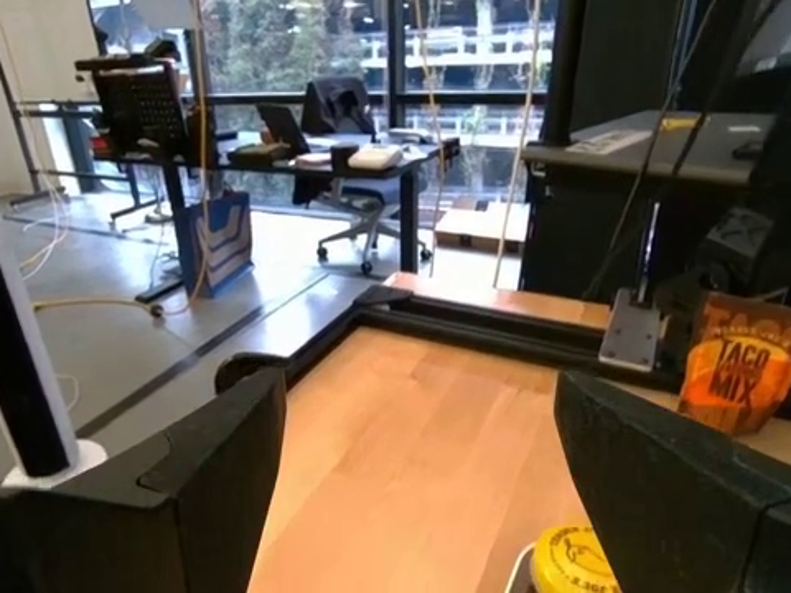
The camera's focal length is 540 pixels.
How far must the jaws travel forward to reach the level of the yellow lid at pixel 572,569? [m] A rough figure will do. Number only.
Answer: 0.08
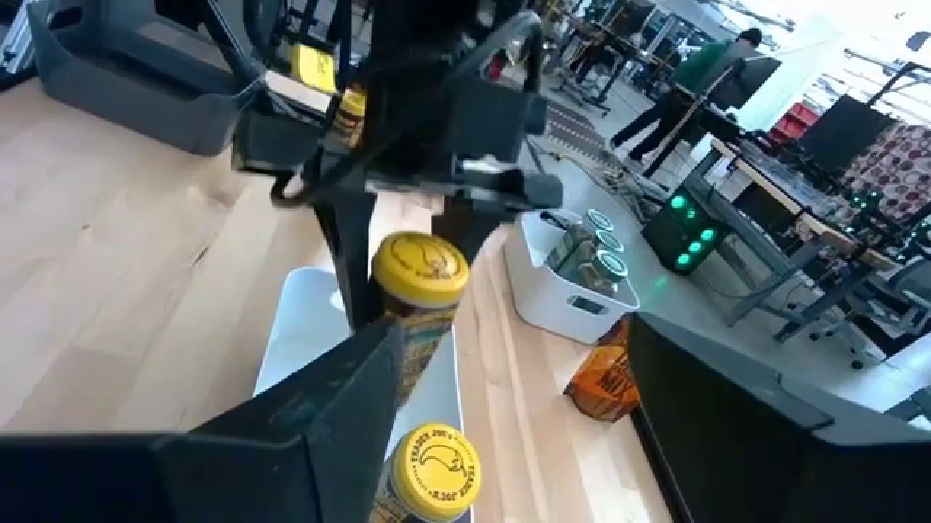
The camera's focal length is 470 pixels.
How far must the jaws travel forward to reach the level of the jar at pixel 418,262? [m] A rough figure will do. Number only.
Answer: 0.13
